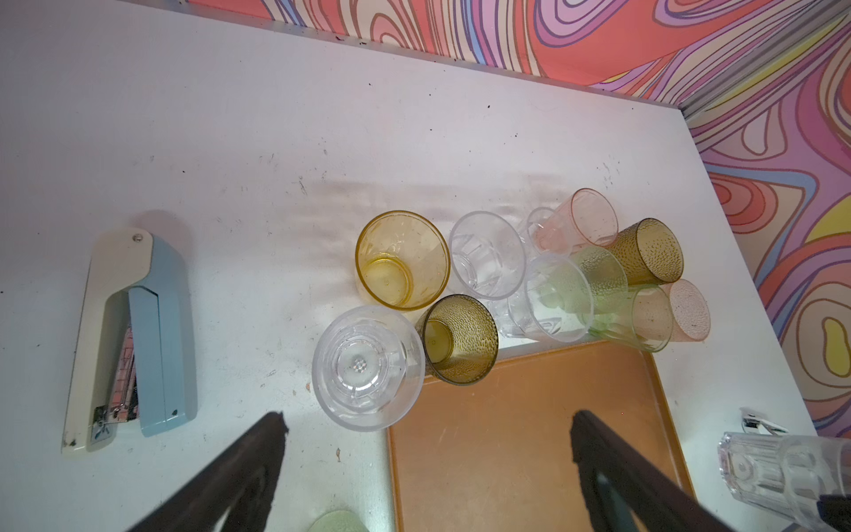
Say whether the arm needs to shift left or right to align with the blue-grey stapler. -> left
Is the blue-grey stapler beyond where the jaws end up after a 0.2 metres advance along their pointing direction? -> nope
